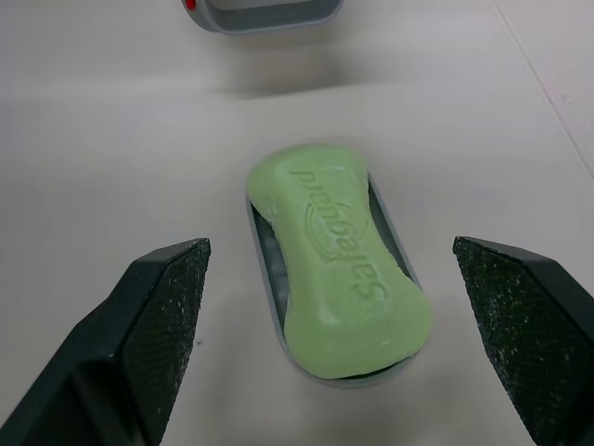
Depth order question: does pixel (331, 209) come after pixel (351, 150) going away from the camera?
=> no
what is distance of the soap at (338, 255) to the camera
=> 12.1 cm
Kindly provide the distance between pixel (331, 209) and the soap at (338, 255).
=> 1.9 cm
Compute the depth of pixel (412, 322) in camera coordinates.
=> 11.4 cm
